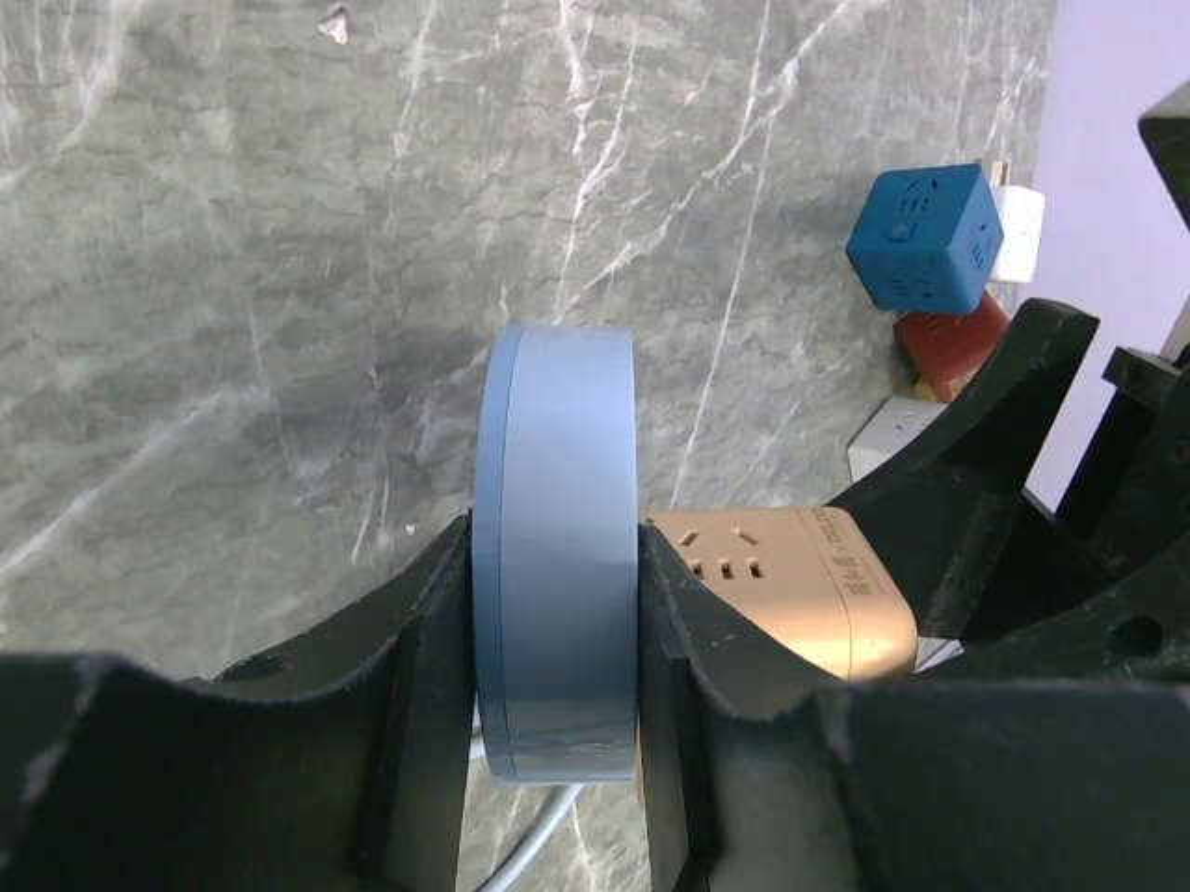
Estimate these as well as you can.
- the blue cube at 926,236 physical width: 85 mm
